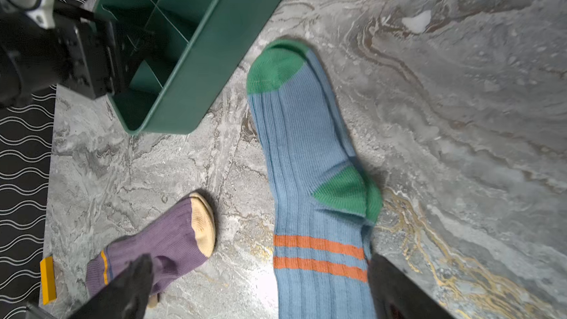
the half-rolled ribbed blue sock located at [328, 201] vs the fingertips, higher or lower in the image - Higher.
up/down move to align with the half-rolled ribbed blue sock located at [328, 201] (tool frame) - Down by 0.053 metres.
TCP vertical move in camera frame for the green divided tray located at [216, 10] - Up.
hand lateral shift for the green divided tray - Left by 0.041 metres.
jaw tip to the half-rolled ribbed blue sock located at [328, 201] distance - 0.132 metres.
